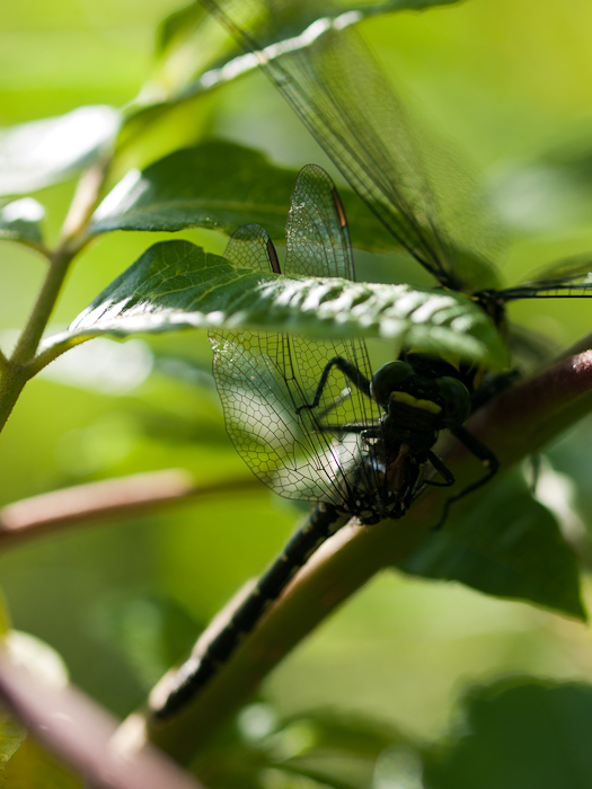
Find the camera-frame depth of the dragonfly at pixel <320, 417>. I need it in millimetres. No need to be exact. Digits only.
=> 120
